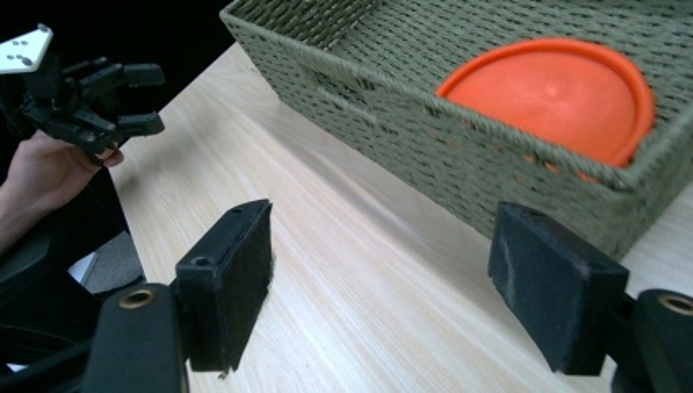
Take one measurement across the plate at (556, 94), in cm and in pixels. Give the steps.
Actual size ≈ 13.3 cm
Edges: (480, 56), (652, 124)
Apparent size = √((652 − 480)² + (124 − 56)²) = 185 px
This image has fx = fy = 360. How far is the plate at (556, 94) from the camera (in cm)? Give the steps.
Depth = focal length × actual size / apparent size = 360 × 13.3 / 185 = 25.9 cm
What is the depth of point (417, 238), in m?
0.27
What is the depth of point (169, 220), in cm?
42.2
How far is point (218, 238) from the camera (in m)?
0.08
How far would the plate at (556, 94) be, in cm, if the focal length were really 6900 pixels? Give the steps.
Depth = focal length × actual size / apparent size = 6900 × 13.3 / 185 = 496.1 cm
